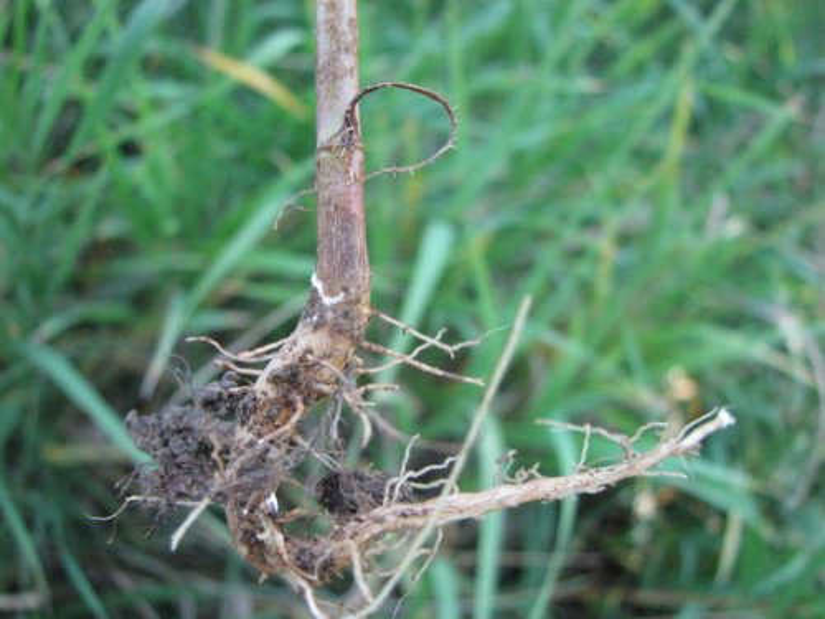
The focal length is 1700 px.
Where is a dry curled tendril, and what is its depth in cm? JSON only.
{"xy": [355, 131], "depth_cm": 26.7}
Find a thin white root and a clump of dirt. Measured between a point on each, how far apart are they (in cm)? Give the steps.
Thin white root: at (418, 363), depth: about 28.7 cm
Clump of dirt: at (190, 443), depth: about 27.1 cm
Difference across the image: about 3.8 cm
Depth difference = 28.7 - 27.1 = 1.6 cm
Total distance = sqrt(difference across the image^2 + depth difference^2) = sqrt(3.8^2 + 1.6^2) = 4.1 cm
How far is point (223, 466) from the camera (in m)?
0.269
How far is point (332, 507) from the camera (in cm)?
27.9
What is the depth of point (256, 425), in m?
0.274
